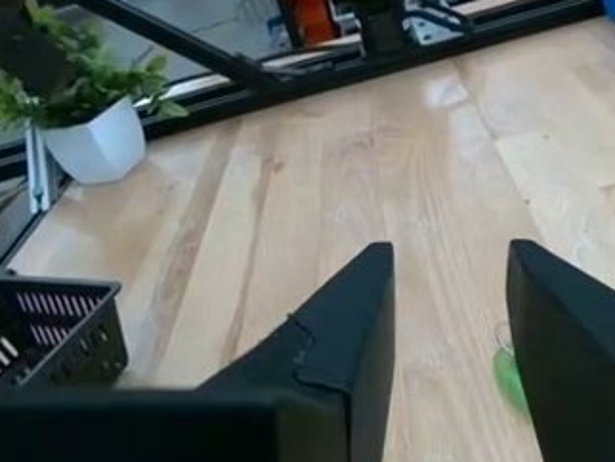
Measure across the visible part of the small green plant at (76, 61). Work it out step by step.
Physical span: about 9.6 cm
Edge pixels: (75, 25), (80, 122)
Span in the image = sqrt((80 - 75)^2 + (122 - 25)^2) = 97 px
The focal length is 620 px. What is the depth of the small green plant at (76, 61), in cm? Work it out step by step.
Distance from the camera = focal length * physical span / span in the image = 620 * 9.6 / 97 = 61.4 cm
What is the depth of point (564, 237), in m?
0.361
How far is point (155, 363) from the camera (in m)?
0.358
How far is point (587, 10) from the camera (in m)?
0.660
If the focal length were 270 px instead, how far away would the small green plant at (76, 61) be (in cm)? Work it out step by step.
Distance from the camera = focal length * physical span / span in the image = 270 * 9.6 / 97 = 26.7 cm
